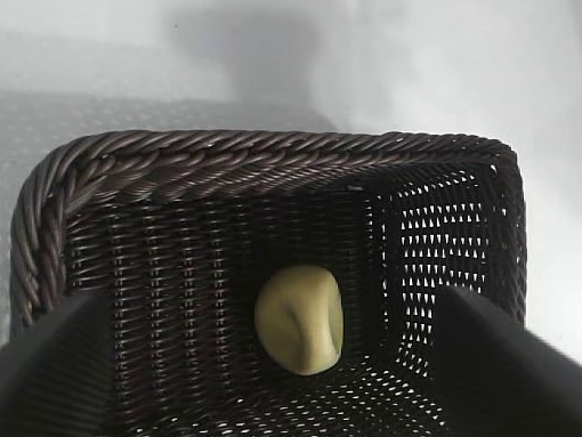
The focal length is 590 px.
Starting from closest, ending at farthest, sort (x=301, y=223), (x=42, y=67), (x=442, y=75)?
(x=42, y=67), (x=301, y=223), (x=442, y=75)

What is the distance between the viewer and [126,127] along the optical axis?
1.077ft

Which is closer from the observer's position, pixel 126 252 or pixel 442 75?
pixel 126 252

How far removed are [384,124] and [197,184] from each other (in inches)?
7.47

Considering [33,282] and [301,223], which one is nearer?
[33,282]

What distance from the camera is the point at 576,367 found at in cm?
9.2

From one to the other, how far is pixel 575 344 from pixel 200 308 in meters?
0.44

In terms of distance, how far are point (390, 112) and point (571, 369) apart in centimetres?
37.6

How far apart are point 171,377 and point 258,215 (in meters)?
0.11

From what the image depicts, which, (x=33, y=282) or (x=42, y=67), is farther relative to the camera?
(x=42, y=67)

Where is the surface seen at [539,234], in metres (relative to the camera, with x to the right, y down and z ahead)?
(0.235, 0.015, 0.568)

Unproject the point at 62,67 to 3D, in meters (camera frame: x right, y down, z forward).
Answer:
(-0.121, -0.080, 0.308)

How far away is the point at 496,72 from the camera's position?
20.53 inches

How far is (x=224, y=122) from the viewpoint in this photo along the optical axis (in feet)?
1.20

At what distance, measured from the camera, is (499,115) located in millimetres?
526

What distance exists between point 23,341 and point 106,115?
0.25m

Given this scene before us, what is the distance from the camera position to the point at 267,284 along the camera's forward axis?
1.176 feet

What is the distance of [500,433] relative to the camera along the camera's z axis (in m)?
0.10

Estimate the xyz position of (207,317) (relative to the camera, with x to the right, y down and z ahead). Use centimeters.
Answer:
(-4.9, 5.7, 34.4)

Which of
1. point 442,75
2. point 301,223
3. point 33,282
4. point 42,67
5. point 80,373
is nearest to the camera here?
point 80,373

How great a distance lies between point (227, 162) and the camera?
0.24 meters

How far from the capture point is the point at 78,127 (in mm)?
313

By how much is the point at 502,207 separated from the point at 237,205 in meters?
0.16
